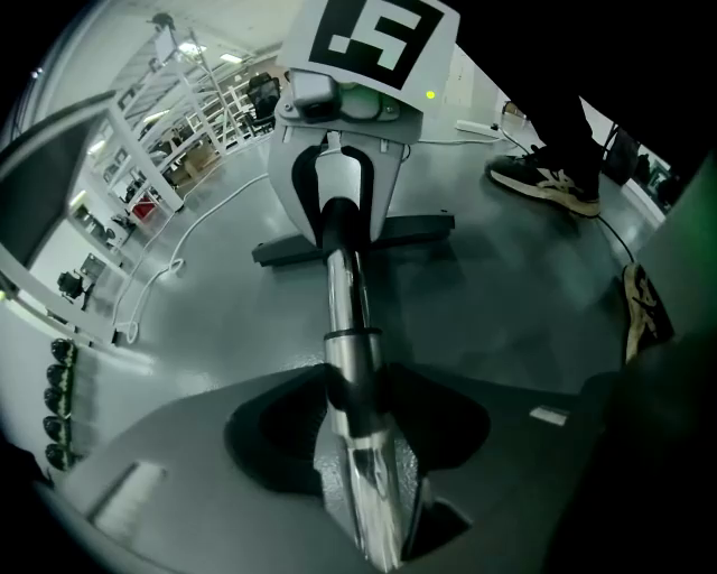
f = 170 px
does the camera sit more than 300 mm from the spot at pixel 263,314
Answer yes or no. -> No
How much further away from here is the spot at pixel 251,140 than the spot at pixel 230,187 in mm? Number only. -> 638
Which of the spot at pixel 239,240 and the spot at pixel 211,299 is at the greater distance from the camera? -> spot at pixel 239,240
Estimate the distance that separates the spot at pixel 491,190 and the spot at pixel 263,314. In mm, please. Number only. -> 449
